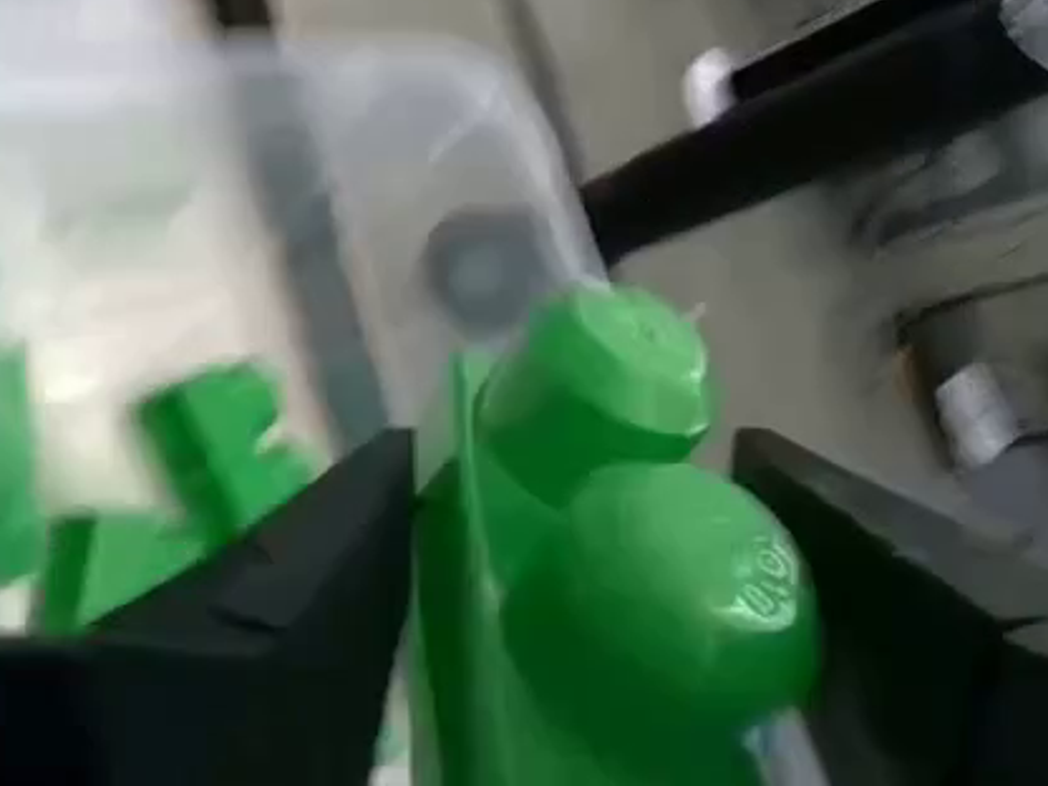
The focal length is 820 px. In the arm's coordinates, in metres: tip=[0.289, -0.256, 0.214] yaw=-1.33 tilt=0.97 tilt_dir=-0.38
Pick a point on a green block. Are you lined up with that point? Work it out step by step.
Green block: pixel (603, 507)
Going straight down, the gripper lands at: (557, 476)
Gap right in the picture ≈ -0.018 m (measured parallel to the ground, though from here the point appears right of the landing spot)
Gap up in the picture ≈ -0.009 m
Picture right, in the arm's axes = (cos(yaw), sin(yaw)) = (cos(-1.33), sin(-1.33)) = (0.238, -0.971)
Picture up, in the arm's axes = (-sin(yaw), cos(yaw)) = (0.971, 0.238)
Move = gap right × picture right + gap up × picture up = -0.018 × (0.238, -0.971) + (-0.009) × (0.971, 0.238) = (-0.013, 0.015) m
New position = tip + move = (0.289, -0.256) + (-0.013, 0.015) = (0.276, -0.241) m
Distance to move = √((-0.013)² + 0.015²) = 0.01985 m
Lined up (within 0.02 m)? 0.01985 < 0.02, so yes
